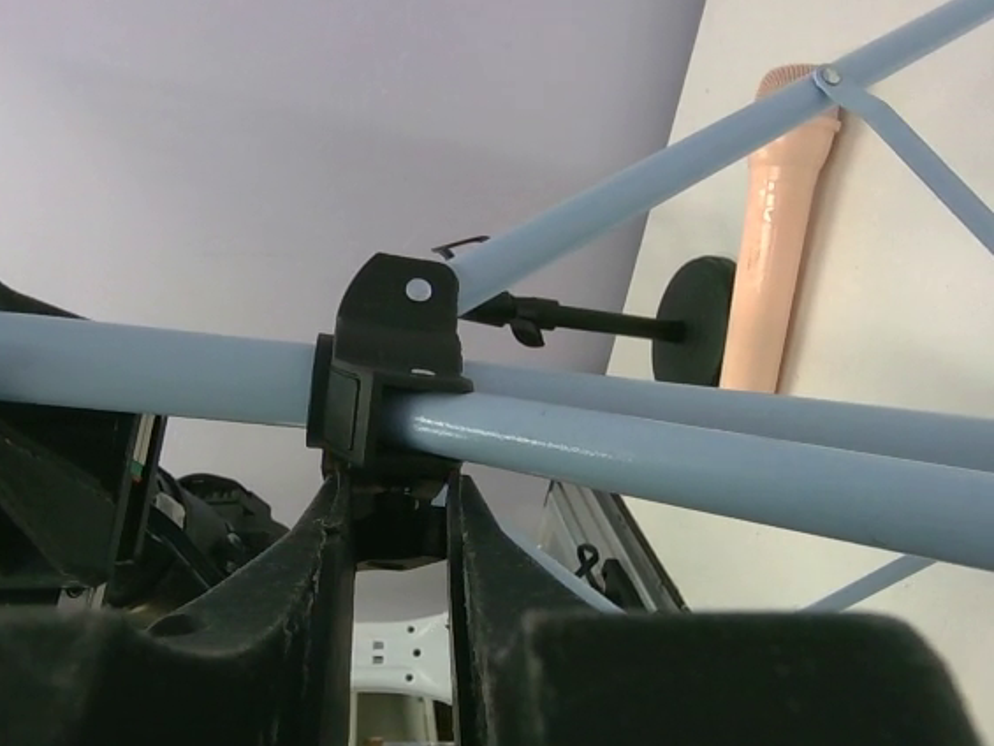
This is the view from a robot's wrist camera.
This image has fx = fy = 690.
Ranking the objects by how close they appear to the image's bottom edge, closest first, does the black hub seen at <393, 347> rank above the beige-pink toy microphone seen at <780, 233>?
yes
Drawing a vertical divider line midway between the beige-pink toy microphone seen at <780, 233> and the black hub seen at <393, 347>, which side of it is the beige-pink toy microphone seen at <780, 233> on, right or left?
right
If the short black mic stand seen at <697, 321> were pushed to the left in the image, would it end up nearer the photo's centre?
yes
Someone behind the camera has a finger on the black hub seen at <393, 347>. Should I tell them to slide it left or right to reach the beige-pink toy microphone seen at <780, 233>?
right
Should the photographer's focus distance for the beige-pink toy microphone seen at <780, 233> be set nearer or farther compared with that for the black hub seen at <393, 347>?
farther
Looking from the bottom of the picture upward, is the beige-pink toy microphone seen at <780, 233> seen earlier than the black hub seen at <393, 347>?
no
